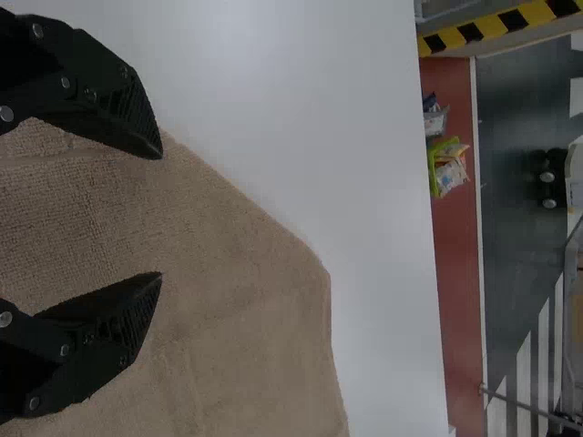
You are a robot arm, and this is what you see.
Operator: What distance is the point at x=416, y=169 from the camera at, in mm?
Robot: approximately 490 millimeters
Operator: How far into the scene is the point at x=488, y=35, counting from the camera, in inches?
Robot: approximately 69.6 inches
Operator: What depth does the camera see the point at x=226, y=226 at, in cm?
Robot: approximately 27.6 centimeters
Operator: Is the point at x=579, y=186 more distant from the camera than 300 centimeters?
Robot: yes
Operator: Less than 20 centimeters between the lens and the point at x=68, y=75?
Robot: yes
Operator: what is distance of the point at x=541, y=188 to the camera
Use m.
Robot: approximately 4.189 meters
